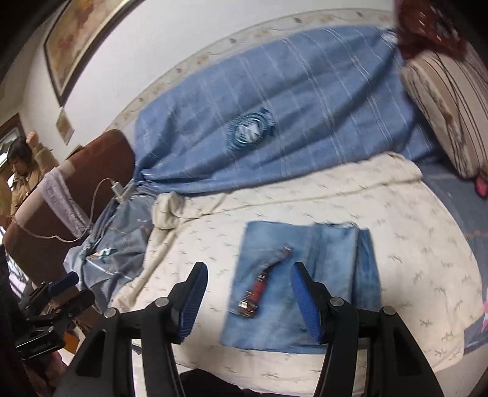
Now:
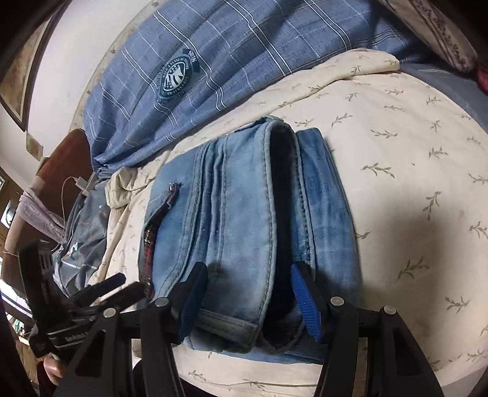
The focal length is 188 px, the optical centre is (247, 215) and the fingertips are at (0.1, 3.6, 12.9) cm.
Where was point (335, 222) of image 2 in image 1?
[373, 282]
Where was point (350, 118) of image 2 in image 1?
[384, 222]
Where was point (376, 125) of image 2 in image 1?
[398, 230]
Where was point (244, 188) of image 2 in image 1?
[337, 260]
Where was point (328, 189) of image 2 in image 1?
[372, 265]
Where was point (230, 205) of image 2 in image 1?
[328, 268]
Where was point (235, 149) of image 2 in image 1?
[336, 239]
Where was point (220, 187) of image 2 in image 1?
[324, 258]
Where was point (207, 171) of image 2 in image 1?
[315, 246]
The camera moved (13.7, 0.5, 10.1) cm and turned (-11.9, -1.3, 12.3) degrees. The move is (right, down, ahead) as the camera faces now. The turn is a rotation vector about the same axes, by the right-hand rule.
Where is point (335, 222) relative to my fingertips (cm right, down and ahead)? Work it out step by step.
Same point in image 1: (373, 282)
Lens distortion: too large to triangulate
Depth by eye: about 11.3 cm
Right of the camera: about 5.7 cm
Down from the camera: about 0.5 cm
Offset = (right, down, depth) - fingertips = (5.7, 0.5, 11.3) - (0.1, 3.6, 12.9) = (5.6, -3.1, -1.6) cm
Between the fingers? no
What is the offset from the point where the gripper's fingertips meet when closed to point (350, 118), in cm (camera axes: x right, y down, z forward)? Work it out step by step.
Same point in image 1: (384, 222)
Lens distortion: too large to triangulate
Depth by eye: about 15.3 cm
Right of the camera: about 10.6 cm
Down from the camera: about -10.0 cm
Offset = (right, down, depth) - fingertips = (10.6, -10.0, 15.3) - (0.1, 3.6, 12.9) = (10.5, -13.6, 2.4) cm
Between the fingers? no
